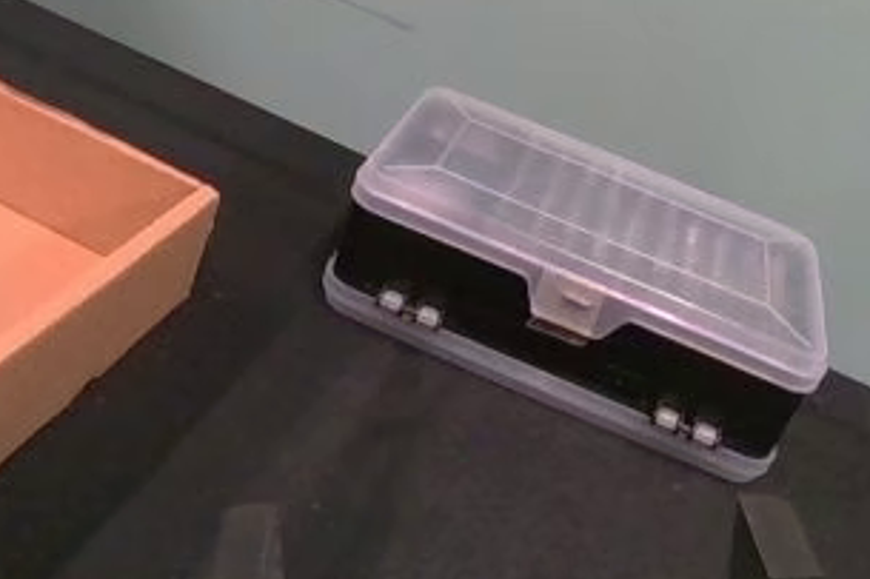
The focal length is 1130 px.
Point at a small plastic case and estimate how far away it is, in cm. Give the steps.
Pixel: (583, 272)
Opposite edges: (351, 182), (819, 380)
Size in the image = √((819 - 351)² + (380 - 182)²) = 508 px
Real size ≈ 15.3 cm
Depth = focal length · real size / size in the image = 1130 · 15.3 / 508 = 34.0 cm
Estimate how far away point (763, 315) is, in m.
0.35
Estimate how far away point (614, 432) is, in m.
0.36
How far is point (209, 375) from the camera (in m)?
0.32
